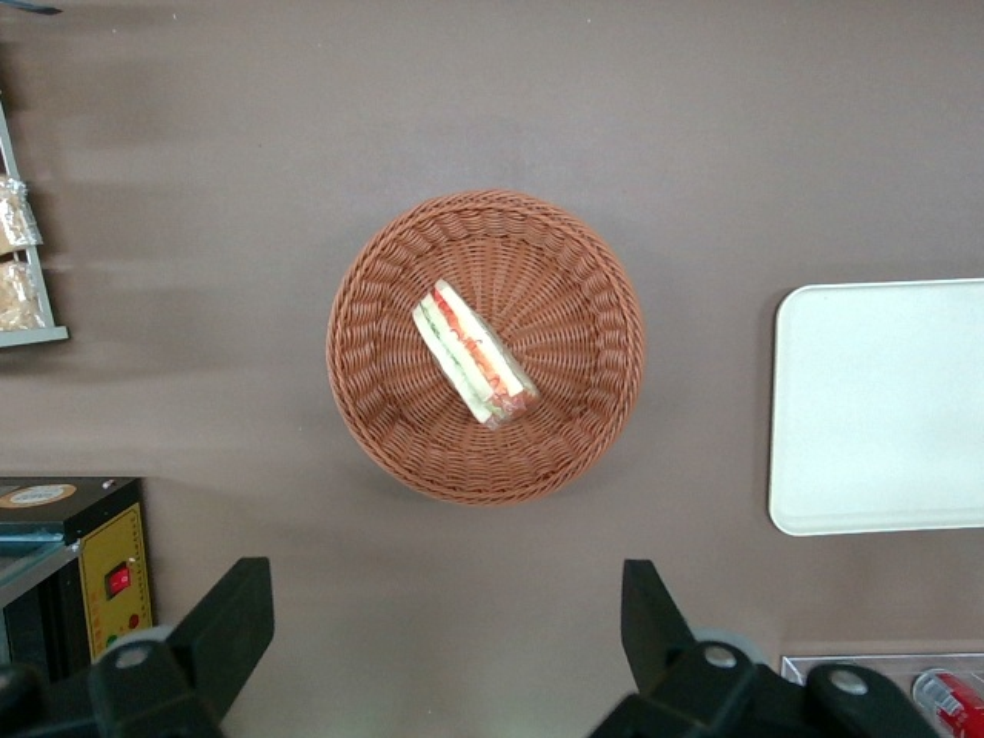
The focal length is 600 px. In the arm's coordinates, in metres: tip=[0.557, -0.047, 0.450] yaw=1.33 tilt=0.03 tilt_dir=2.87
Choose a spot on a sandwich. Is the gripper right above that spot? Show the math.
Sandwich: pixel (475, 352)
Going straight down, the gripper lands at: (478, 384)
Offset right in the picture ≈ -0.003 m
Offset up in the picture ≈ 0.024 m
Picture right, in the arm's axes = (cos(yaw), sin(yaw)) = (cos(1.33), sin(1.33)) = (0.238, 0.971)
Picture up, in the arm's axes = (-sin(yaw), cos(yaw)) = (-0.971, 0.238)
Move = offset right × picture right + offset up × picture up = -0.003 × (0.238, 0.971) + 0.024 × (-0.971, 0.238) = (-0.024, 0.003) m
Target = tip + move = (0.557, -0.047) + (-0.024, 0.003) = (0.533, -0.044) m
Distance to move = √((-0.024)² + 0.003²) = 0.024 m
Lined up (within 0.02 m)? 0.024 ≥ 0.02, so no
